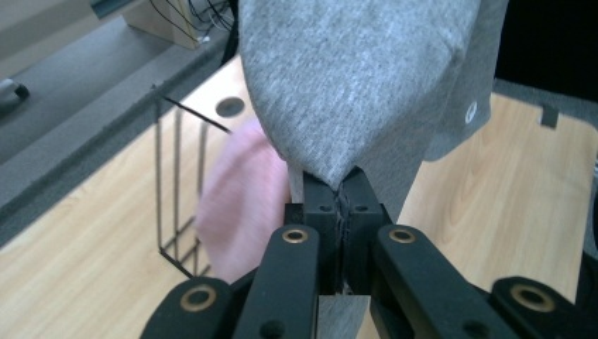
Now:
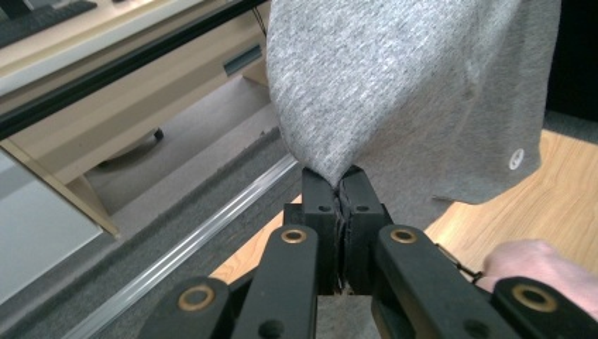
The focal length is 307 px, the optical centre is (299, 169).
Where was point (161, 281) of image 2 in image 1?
hidden
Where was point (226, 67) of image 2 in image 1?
[95, 7]
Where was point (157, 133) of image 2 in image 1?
[19, 90]
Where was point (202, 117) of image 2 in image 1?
[80, 71]
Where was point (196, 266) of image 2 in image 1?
hidden
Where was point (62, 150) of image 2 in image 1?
out of view
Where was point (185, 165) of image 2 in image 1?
[62, 126]
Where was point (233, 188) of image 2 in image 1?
[122, 146]
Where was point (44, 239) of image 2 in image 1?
out of view
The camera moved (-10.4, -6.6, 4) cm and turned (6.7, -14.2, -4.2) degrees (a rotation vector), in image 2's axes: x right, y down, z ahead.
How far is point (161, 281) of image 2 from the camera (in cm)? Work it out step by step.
Same point in image 1: hidden, so can't triangulate
Depth ~ 114.4 cm
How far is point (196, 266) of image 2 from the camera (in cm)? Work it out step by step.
Same point in image 1: hidden, so can't triangulate
Depth ~ 116.8 cm
